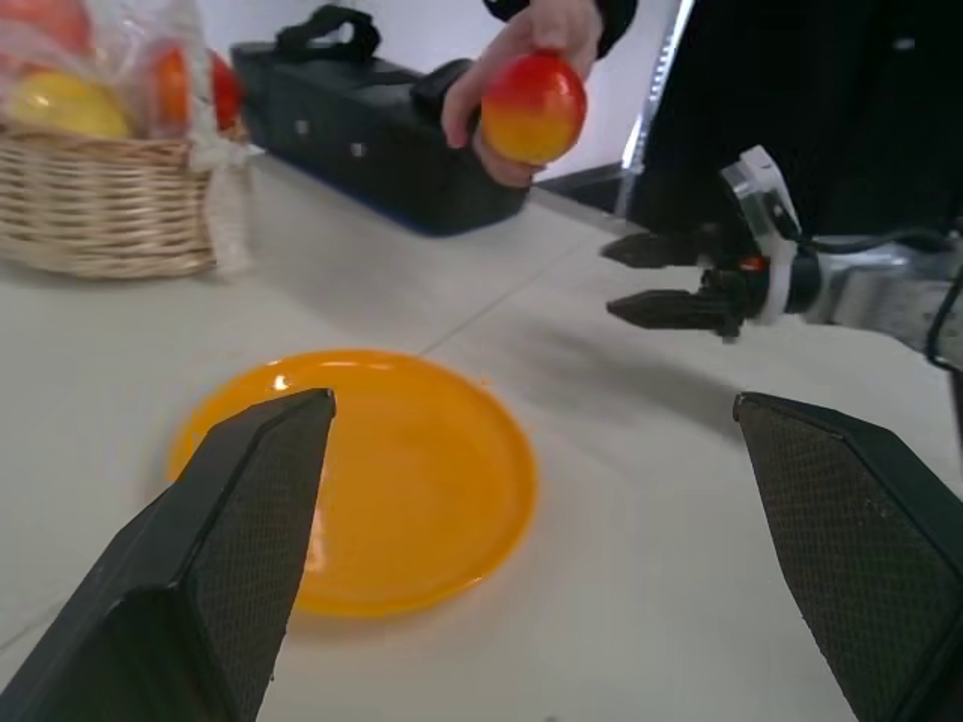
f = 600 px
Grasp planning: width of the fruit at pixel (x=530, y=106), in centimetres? Roughly 7.0 cm
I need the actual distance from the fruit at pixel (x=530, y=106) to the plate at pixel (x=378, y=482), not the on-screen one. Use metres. Roughly 0.251 m
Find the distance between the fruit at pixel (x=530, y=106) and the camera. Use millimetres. Roughly 377 mm
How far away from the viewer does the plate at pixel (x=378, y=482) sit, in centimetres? Roughly 32.9 cm
